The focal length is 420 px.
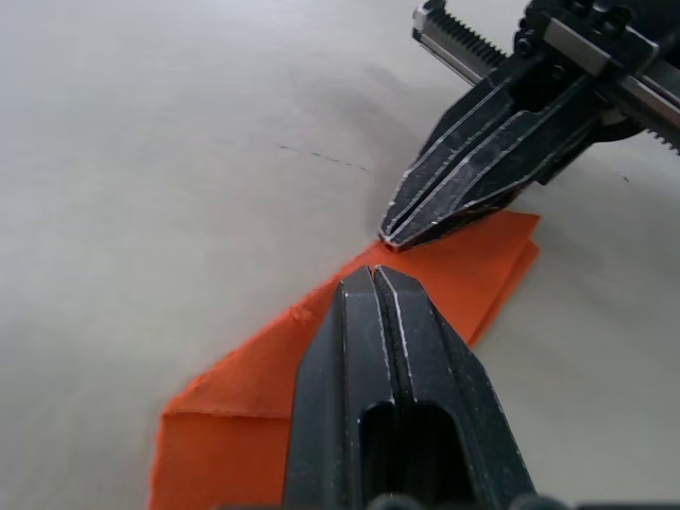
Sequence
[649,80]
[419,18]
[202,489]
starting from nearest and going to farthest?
1. [202,489]
2. [649,80]
3. [419,18]

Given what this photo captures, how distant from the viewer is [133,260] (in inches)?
4.24

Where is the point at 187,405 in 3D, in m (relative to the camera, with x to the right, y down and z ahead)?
(-0.032, 0.031, 0.086)

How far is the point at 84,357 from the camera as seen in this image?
9.0 cm

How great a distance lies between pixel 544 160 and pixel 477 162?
0.019 m

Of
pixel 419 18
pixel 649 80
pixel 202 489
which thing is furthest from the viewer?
pixel 419 18

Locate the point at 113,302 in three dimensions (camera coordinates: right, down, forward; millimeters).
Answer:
(-55, 11, 99)

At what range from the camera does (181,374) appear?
92 mm

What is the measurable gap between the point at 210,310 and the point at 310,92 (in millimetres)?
107

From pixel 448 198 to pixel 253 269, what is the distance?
2.25 inches

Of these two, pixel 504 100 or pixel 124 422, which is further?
pixel 504 100

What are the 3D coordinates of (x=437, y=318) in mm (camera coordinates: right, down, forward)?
(17, 11, 72)

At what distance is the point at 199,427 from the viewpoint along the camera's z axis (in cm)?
8.4

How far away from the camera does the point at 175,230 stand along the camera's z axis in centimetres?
11.6

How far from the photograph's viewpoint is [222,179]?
5.21 inches

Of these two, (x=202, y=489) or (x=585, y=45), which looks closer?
(x=202, y=489)

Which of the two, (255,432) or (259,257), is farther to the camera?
(259,257)

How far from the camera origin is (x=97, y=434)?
8.2 centimetres

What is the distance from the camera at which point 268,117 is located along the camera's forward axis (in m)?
0.156

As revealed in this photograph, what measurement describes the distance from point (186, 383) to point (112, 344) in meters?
0.019

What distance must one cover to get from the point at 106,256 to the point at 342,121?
0.099 meters

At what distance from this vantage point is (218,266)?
0.112m

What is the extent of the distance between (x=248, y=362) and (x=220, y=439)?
0.055 feet
